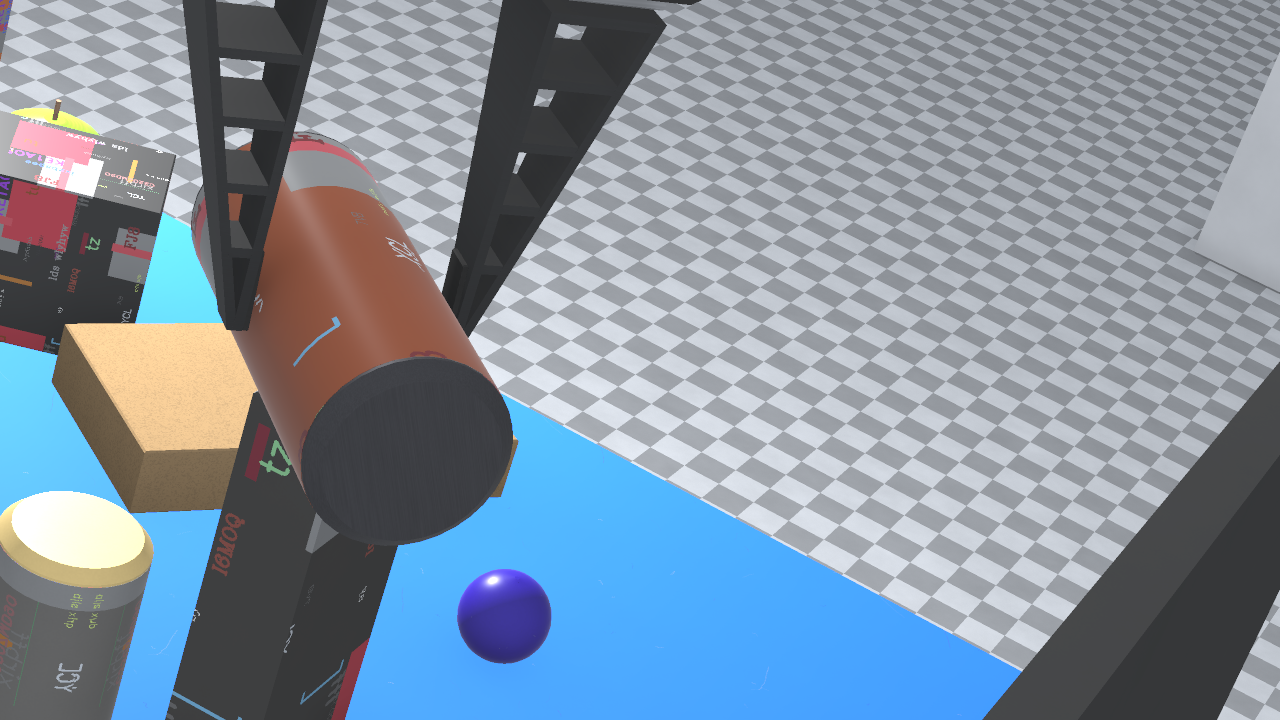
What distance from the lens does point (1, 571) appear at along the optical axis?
37.81 inches

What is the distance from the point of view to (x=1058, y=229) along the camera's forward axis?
3604mm

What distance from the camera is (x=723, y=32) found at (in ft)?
12.639

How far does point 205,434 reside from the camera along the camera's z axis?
1.243m

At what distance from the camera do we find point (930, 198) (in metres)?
3.569

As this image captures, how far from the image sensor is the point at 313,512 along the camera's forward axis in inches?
39.79

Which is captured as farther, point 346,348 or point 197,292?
point 197,292

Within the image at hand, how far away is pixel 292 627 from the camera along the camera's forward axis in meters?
1.034

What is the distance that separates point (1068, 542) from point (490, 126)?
2.231m

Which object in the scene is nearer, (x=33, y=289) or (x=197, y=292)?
(x=33, y=289)

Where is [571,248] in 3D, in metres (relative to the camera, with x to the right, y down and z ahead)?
(-0.075, -0.122, 3.150)

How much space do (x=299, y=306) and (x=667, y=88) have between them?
2932 mm

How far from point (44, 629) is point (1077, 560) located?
2.023 meters

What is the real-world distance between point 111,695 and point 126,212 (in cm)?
35.3

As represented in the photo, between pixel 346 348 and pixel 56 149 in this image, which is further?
pixel 56 149

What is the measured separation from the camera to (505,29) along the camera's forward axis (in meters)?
0.731

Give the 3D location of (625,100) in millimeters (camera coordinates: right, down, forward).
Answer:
(-18, -320, 3552)
